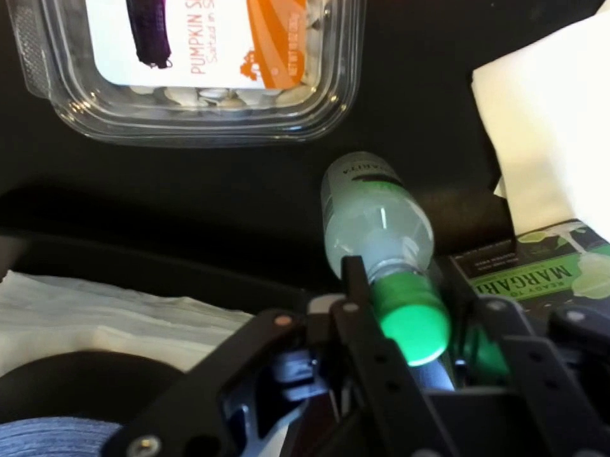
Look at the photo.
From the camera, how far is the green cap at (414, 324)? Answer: approx. 0.145 meters
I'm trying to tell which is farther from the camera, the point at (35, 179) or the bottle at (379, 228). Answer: the point at (35, 179)
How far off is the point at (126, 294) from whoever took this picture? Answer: approx. 0.265 meters
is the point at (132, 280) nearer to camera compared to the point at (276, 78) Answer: no
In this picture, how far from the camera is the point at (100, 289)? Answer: approx. 0.261 meters
